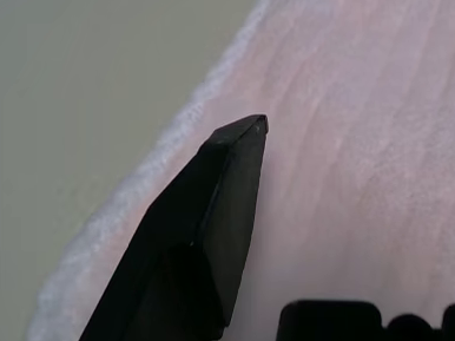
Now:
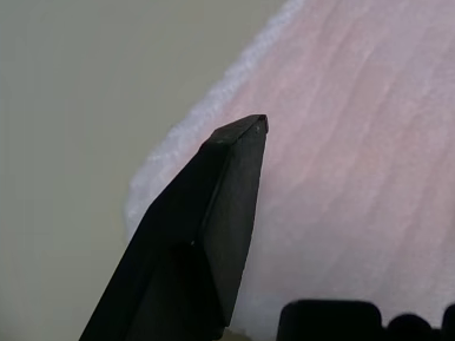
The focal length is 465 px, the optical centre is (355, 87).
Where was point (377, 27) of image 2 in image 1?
[327, 70]
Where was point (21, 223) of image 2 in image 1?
out of view
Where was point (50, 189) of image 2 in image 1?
out of view
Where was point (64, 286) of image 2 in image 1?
out of view
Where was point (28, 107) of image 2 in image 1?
out of view
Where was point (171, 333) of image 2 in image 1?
on the gripper
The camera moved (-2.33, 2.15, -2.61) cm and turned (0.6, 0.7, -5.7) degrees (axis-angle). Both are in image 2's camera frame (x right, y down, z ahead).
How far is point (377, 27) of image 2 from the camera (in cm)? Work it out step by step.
Same point in image 1: (327, 70)
Lens distortion: small
Without the rotation = (327, 70) rotated by (-0.6, -0.7, 5.7) degrees = (323, 72)
Disparity in x = 323 − 377 = -54 px
Pixels from centre = 323 − 355 = -32 px
Depth = (focal length × move right − pixels from centre × move ahead) / disparity = (465 × (-2.33) − (-32) × (-2.61)) / (-54) = (-1083.45 − 83.52) / (-54) = -1166.97 / (-54) = 21.6 cm
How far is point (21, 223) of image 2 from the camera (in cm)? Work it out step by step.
Same point in image 1: out of view, so can't triangulate
Depth by eye ≈ 16.9 cm
